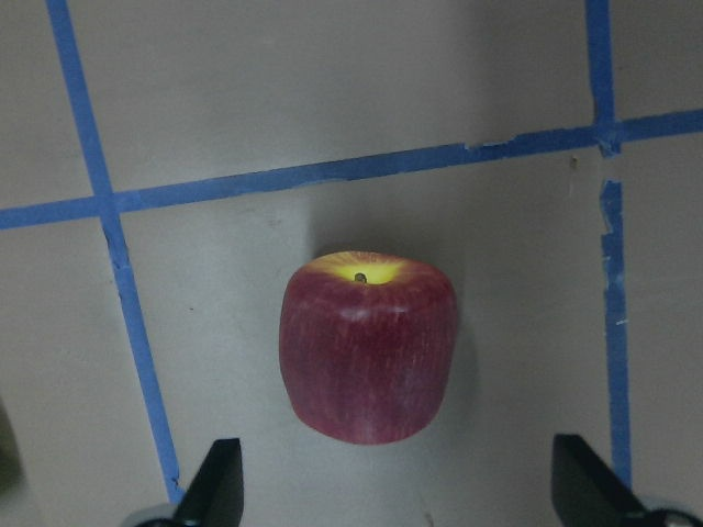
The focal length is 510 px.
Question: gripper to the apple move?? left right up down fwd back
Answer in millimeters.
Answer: left: 8; up: 29; forward: 26

